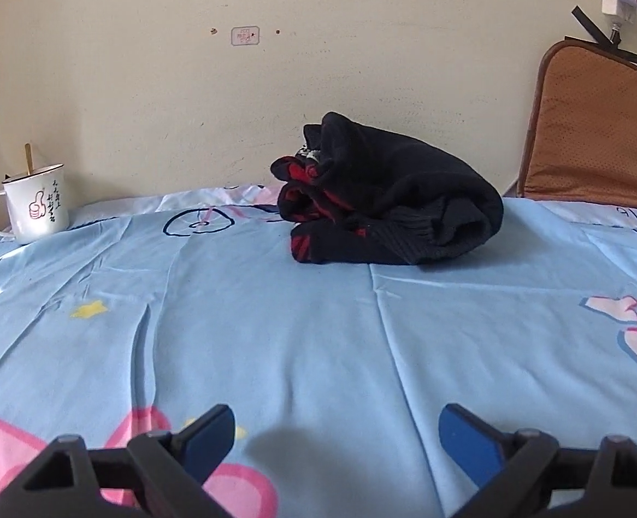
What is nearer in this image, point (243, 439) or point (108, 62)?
point (243, 439)

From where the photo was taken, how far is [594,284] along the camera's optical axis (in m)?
0.274

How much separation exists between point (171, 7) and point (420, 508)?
1.740 feet

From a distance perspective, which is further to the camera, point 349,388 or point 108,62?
point 108,62

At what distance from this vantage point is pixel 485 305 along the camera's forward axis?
0.247 metres

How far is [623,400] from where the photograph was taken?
6.07 inches

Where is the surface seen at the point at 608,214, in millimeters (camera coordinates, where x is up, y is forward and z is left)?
(72, 432, -373)

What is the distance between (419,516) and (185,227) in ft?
1.202

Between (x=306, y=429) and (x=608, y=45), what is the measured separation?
1.982ft

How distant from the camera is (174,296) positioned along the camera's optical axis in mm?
266

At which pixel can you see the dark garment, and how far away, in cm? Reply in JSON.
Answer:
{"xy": [387, 209], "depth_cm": 31.4}

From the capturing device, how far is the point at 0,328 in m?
0.231

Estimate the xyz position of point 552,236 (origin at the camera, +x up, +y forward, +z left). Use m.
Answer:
(0.030, 0.366, -0.235)

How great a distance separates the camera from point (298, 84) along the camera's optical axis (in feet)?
1.479

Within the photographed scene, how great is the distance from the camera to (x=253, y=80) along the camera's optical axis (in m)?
0.447

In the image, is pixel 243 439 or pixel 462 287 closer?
pixel 243 439

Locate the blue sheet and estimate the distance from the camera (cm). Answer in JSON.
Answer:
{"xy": [278, 324], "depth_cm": 23.2}

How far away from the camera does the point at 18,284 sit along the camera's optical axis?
29.5 centimetres
